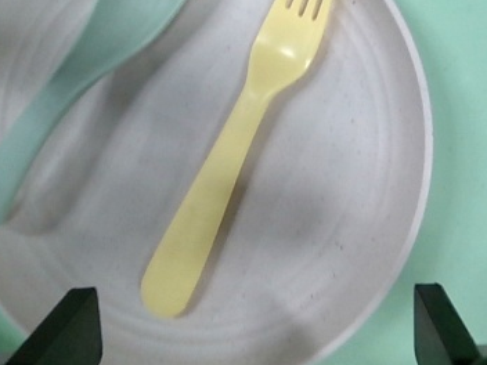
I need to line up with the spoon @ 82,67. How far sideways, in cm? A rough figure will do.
7 to the left
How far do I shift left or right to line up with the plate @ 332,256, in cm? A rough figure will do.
3 to the right
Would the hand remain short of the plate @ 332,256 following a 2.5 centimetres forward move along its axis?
Yep
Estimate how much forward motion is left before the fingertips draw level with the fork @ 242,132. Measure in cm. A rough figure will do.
6
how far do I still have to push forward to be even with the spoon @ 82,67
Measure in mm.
57
